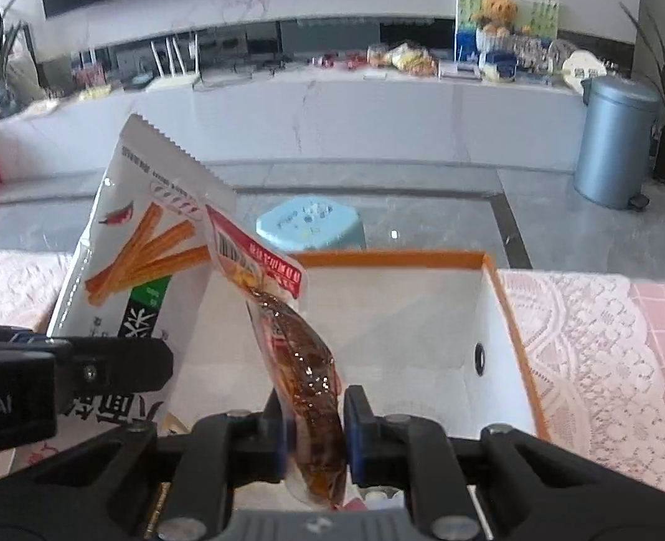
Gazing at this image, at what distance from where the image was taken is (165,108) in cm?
157.7

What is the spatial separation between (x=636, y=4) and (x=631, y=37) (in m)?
0.147

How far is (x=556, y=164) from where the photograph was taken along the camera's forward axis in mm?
1524

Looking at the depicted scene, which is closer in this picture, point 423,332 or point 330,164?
point 423,332

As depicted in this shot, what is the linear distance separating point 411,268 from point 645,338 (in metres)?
0.275

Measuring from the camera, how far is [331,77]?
1499 millimetres

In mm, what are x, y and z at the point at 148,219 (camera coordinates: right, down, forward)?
(-61, -17, 146)

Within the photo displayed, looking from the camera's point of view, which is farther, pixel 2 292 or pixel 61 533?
pixel 2 292

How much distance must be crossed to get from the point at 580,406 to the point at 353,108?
53.78 inches

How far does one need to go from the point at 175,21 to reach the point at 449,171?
3.986ft

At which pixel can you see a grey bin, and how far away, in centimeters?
(616,139), 123.1 centimeters

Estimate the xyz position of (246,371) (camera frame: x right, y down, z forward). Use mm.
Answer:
(-71, 83, 376)

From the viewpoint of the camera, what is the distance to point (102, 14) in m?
1.578

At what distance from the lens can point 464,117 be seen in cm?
148.4

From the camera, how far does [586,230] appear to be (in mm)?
1254

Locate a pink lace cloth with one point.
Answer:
[637, 364]

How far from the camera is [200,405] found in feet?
1.152

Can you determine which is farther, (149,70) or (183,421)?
(149,70)

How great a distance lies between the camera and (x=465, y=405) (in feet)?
1.100
